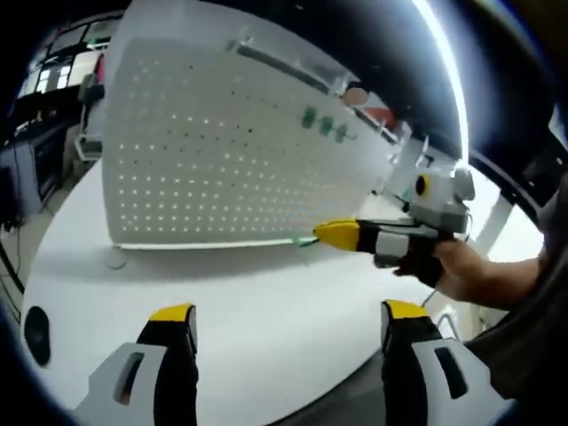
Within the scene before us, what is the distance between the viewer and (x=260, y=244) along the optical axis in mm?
469

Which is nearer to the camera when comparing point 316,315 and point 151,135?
point 151,135

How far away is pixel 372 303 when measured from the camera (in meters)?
0.425

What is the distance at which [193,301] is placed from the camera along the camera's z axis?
268 millimetres

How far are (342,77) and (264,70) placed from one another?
2.829 metres

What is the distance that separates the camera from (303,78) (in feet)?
7.184

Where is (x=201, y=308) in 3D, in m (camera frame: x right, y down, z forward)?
(-0.142, 0.151, 0.263)

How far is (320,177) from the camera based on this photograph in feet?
1.448

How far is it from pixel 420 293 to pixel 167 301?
778mm

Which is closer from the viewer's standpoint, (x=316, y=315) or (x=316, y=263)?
(x=316, y=315)

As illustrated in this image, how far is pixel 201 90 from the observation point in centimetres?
20.7

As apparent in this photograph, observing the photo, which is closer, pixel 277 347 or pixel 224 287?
pixel 277 347

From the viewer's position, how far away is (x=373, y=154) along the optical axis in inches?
19.48

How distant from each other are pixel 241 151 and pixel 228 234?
7.33 inches

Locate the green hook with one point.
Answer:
(304, 240)

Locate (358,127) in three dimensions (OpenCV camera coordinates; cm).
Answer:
(17.8, -22.0, 40.2)

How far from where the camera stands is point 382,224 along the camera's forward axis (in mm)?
201

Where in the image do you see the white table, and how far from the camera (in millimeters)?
(266, 302), 331 millimeters

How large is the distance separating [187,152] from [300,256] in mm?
369

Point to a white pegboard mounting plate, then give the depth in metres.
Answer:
[222, 150], 0.285 metres
